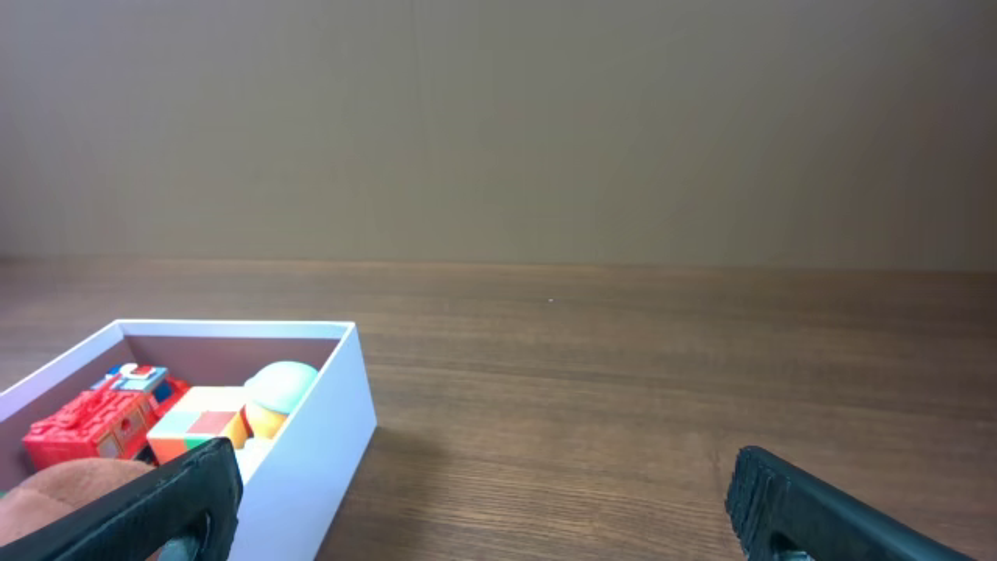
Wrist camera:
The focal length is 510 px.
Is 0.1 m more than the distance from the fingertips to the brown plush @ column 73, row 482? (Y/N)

N

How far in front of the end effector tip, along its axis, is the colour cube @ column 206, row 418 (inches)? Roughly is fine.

7 in along the approach axis.

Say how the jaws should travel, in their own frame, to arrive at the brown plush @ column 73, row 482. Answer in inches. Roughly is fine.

It's 8 in to the left, 4 in down and 4 in forward.

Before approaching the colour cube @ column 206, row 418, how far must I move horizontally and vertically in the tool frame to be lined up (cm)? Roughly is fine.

Aligning the claw with the colour cube @ column 206, row 418 in the gripper's frame takes 19 cm to the left and 14 cm down.

